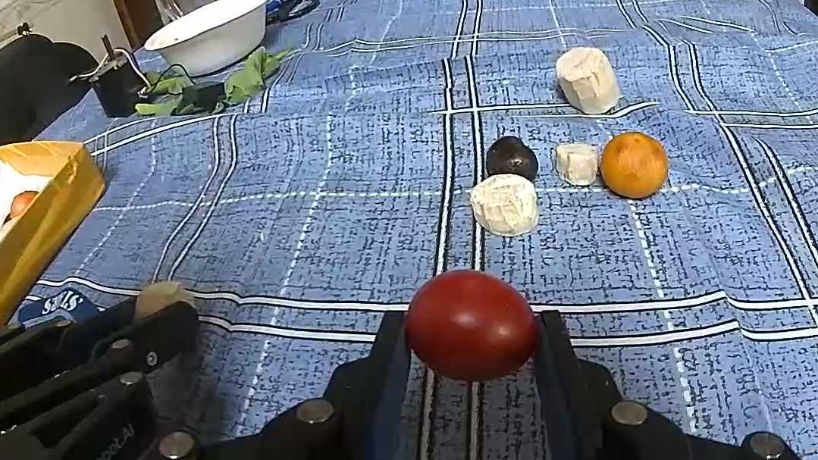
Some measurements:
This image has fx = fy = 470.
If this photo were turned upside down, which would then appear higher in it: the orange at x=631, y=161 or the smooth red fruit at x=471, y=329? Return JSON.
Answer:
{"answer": "the smooth red fruit"}
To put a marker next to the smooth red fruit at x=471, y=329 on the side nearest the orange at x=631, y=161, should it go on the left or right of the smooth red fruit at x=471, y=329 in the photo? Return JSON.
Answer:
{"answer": "right"}
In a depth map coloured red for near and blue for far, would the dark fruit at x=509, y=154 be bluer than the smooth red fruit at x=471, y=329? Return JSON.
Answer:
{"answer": "yes"}
